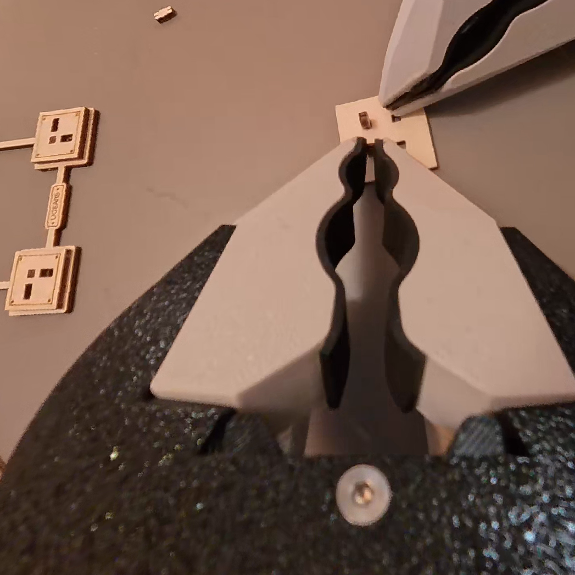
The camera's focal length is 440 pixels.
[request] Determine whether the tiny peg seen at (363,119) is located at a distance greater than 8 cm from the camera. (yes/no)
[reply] Yes.
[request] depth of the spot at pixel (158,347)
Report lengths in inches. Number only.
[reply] 3.1
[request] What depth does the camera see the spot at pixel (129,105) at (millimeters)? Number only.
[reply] 190
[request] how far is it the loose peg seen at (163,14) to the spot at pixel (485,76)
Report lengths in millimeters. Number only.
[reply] 142
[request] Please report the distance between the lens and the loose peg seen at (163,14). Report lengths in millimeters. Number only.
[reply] 184
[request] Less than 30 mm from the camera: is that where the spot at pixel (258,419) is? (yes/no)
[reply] No.
